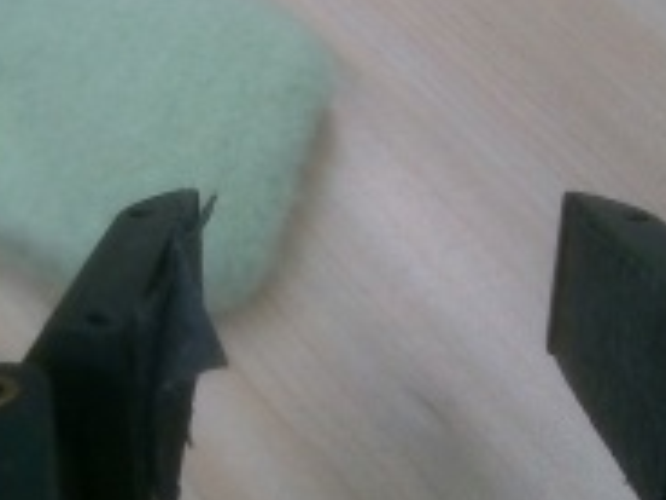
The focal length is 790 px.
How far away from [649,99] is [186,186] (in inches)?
4.01

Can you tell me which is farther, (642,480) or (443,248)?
(443,248)

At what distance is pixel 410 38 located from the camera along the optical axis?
0.578 ft

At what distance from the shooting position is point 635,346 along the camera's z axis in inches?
3.21

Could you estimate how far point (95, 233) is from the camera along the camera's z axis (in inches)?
5.34

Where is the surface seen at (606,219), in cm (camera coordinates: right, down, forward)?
(3.1, -0.4, 9.0)

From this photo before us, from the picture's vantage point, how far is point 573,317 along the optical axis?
3.77 inches

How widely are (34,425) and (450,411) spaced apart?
98 mm

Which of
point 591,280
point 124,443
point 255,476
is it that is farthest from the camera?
point 255,476

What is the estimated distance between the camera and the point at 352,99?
0.561ft

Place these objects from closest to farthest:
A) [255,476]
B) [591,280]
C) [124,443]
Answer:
[124,443] → [591,280] → [255,476]

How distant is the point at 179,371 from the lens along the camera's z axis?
80mm

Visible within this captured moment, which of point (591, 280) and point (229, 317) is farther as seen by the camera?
point (229, 317)

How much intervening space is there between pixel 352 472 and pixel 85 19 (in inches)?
4.00

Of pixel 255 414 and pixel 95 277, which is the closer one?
pixel 95 277

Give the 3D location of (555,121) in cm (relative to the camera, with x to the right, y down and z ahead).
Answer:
(4.7, -2.8, 16.8)

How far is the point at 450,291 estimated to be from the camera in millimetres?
155

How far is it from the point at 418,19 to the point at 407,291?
6.5cm

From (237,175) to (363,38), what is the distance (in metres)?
0.058

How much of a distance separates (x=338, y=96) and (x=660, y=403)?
0.363ft

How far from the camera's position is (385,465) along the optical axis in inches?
5.66

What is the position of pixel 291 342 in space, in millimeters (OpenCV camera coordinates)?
(-8, 17, 152)

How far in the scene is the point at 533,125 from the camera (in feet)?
0.552
